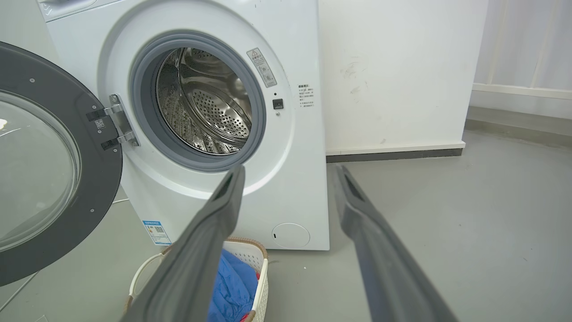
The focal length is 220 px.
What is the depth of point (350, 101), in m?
1.02
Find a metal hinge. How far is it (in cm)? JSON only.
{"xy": [116, 112], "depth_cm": 54.4}
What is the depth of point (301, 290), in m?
0.60
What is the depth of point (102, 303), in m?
0.63
